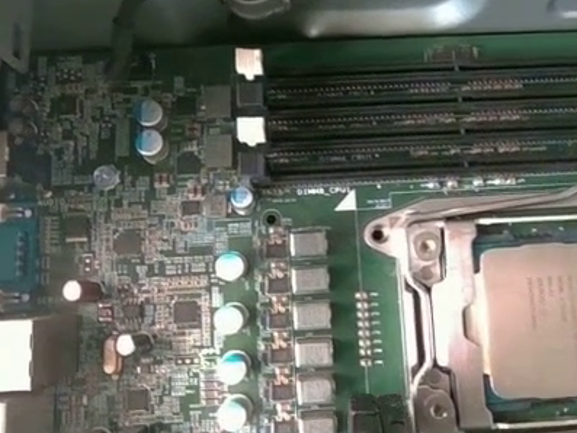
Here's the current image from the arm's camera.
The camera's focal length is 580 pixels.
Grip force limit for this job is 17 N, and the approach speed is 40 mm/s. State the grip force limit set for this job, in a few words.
17 N
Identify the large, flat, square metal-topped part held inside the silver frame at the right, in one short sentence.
It is a CPU sitting in its socket.
Give me the depth of the thin metal cpu cover seen at (442, 302).
16.4 cm
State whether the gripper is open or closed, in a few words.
Can't tell, gripper not clearly visible.
So how far away from us is the green motherboard seen at (350, 230) in this picture?
17.4 cm
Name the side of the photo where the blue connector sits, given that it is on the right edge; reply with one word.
Left
Find the distance between the point at (503, 202) and the point at (22, 186).
14.1 cm
If I drew a straight line from the green motherboard seen at (350, 230) to the dull silver square cpu seen at (551, 324), how long would it be?
6.4 cm
